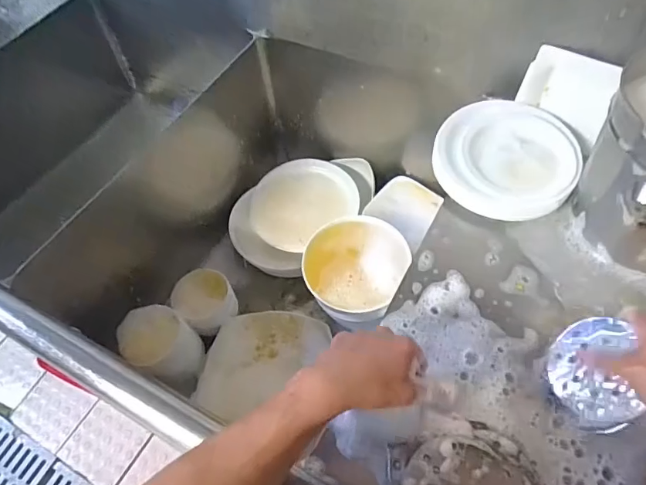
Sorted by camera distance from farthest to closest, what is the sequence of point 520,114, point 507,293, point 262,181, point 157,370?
point 262,181 > point 157,370 > point 520,114 > point 507,293

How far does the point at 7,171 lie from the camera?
1.04 m

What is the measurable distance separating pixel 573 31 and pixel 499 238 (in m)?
0.29

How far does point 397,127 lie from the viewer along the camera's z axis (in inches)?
38.09

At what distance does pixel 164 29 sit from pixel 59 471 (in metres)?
1.13

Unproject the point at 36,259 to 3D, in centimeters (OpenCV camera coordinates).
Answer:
(-39.3, 2.3, 63.6)

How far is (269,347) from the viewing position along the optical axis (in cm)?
82.4

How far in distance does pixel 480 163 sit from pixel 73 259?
61.0cm

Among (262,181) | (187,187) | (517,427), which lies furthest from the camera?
(262,181)

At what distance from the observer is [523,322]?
0.54m

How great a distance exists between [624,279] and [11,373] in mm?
1511

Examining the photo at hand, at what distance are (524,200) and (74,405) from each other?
1.26 meters

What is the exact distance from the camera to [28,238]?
2.921 ft

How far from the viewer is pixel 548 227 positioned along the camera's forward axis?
2.009ft

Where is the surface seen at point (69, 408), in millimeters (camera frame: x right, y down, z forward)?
(-700, 458, 1275)

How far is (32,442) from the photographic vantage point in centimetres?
124.7

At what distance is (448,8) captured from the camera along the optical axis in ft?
2.20

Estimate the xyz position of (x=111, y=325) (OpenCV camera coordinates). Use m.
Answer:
(-0.354, 0.139, 0.774)

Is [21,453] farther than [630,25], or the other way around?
[21,453]

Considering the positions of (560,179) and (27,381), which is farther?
(27,381)

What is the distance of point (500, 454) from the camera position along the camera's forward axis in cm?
45.5

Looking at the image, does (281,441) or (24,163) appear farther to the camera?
(24,163)

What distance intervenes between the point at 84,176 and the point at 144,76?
34.7cm
